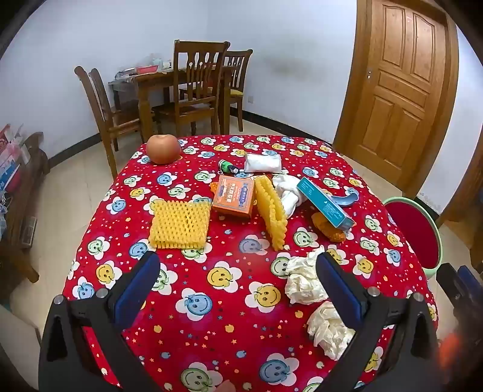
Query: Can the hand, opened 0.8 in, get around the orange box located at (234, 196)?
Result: no
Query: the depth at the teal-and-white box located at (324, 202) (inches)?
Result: 8.6 in
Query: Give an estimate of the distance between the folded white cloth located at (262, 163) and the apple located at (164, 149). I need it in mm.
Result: 199 mm
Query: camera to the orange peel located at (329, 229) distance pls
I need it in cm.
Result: 22.5 cm
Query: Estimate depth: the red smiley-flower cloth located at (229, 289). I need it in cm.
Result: 18.3 cm
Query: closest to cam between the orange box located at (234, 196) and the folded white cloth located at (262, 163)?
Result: the orange box
